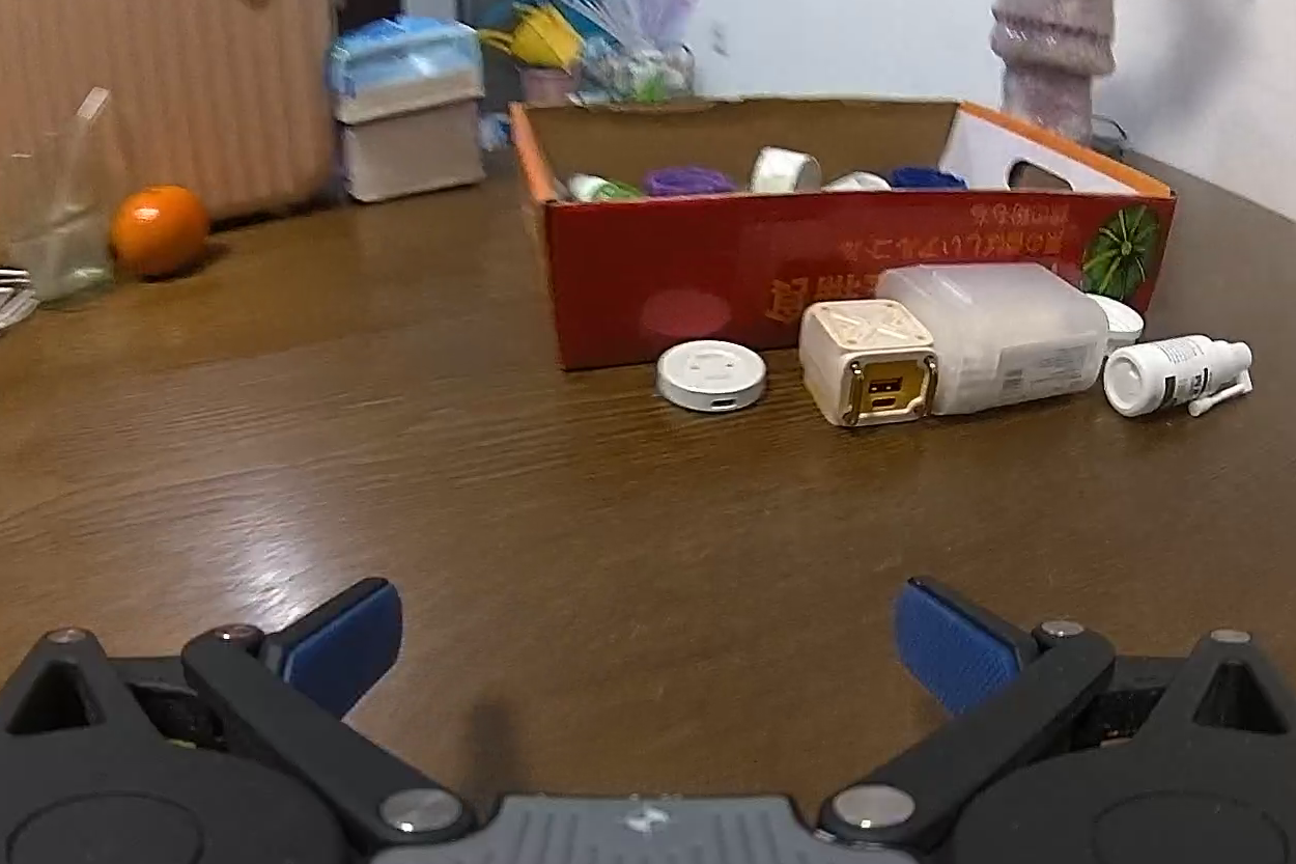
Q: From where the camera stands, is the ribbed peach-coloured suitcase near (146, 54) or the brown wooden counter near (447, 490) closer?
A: the brown wooden counter
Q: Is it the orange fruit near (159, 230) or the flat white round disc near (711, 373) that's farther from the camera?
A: the orange fruit
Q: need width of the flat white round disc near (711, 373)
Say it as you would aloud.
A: forty-two millimetres
